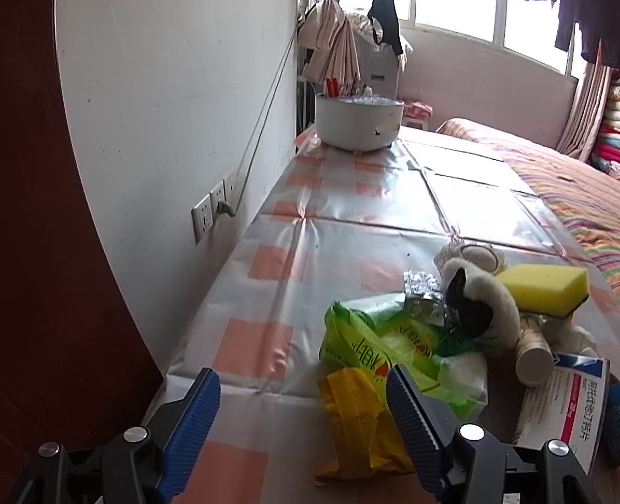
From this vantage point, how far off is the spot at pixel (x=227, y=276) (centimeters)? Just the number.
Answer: 30.7
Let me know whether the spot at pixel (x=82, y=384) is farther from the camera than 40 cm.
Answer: Nope.
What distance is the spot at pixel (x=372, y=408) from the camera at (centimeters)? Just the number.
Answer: 14.7
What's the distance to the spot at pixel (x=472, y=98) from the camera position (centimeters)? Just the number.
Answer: 221.4
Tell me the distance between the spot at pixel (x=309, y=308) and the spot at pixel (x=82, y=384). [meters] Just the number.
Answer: 0.202
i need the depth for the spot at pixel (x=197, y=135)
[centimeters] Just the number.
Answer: 62.3
